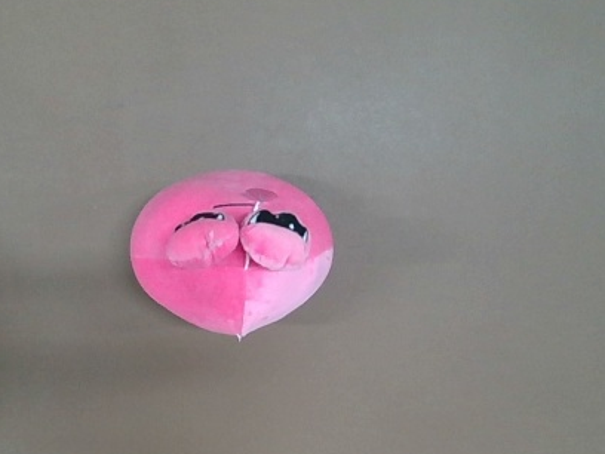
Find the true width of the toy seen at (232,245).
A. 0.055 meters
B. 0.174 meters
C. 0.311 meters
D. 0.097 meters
B. 0.174 meters
